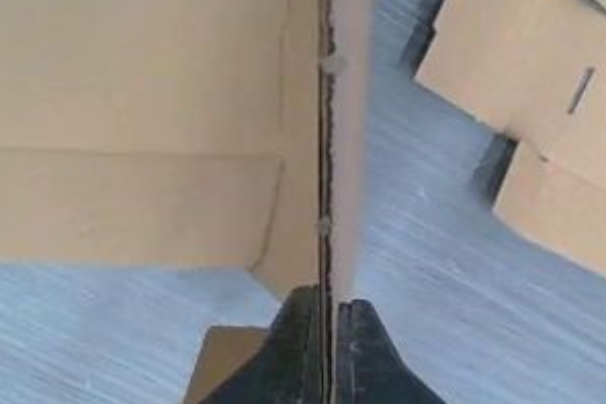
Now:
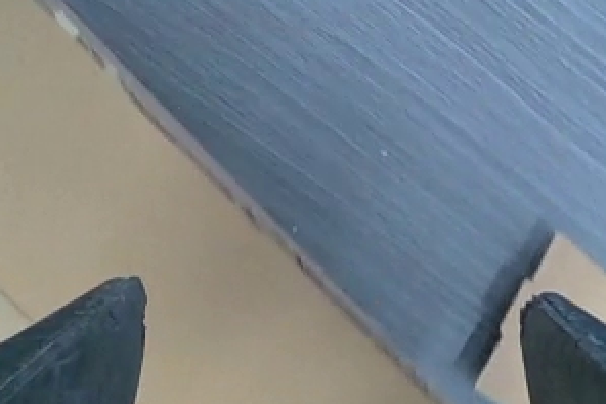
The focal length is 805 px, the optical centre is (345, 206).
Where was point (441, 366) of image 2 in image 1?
[386, 67]
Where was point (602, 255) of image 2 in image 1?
out of view
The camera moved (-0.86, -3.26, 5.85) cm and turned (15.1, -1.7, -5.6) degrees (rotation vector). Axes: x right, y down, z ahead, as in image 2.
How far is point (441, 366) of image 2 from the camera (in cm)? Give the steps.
Same point in image 1: (386, 67)
Lens distortion: small
Without the rotation = (386, 67) rotated by (-15.1, 1.7, 5.6) degrees = (412, 286)
Parallax in y = 286 − 366 = -80 px
Pixels from centre = 286 − 206 = 80 px
Depth = (focal length × move down − pixels from centre × move ahead) ÷ parallax = (805 × (-3.26) − 80 × 5.85) ÷ (-80) = (-2624.3 − 468) ÷ (-80) = -3092.3 ÷ (-80) = 38.7 cm
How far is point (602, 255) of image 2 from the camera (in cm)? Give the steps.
Same point in image 1: out of view, so can't triangulate
Depth by eye ≈ 41.1 cm
